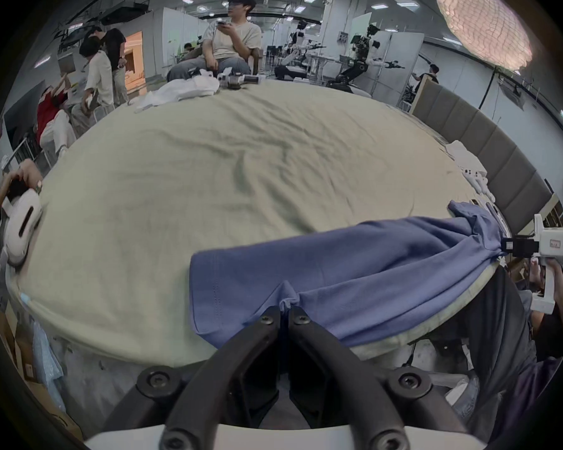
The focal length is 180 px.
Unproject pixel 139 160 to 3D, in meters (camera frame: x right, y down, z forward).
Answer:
(-0.259, -0.120, 0.243)

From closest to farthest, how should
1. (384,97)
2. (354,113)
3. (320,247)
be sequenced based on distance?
1. (320,247)
2. (354,113)
3. (384,97)

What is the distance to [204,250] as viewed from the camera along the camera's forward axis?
0.163 m

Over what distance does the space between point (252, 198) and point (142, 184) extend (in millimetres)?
175

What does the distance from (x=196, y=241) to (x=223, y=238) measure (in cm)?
3.0

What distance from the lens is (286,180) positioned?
0.239m

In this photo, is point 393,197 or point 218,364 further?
point 393,197

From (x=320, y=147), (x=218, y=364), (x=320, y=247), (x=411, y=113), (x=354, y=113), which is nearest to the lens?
(x=218, y=364)

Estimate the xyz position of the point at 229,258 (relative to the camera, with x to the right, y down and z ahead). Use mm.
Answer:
(-44, 28, 145)

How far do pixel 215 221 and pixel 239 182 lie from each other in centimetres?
6.9

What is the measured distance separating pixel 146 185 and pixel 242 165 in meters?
0.148

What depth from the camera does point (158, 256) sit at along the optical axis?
0.151m

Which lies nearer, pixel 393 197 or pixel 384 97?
pixel 393 197

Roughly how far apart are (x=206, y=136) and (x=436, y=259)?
16.28 inches

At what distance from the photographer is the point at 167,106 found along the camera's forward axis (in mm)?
430

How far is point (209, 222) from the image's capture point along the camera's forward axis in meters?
0.184

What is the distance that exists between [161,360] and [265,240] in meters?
0.153

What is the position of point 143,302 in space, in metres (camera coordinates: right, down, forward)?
(-0.128, 0.070, 0.122)

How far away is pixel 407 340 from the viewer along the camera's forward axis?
13.0 centimetres

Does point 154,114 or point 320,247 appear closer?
point 320,247

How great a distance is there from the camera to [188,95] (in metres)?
0.473

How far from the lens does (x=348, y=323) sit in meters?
0.114

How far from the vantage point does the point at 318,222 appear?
201 mm
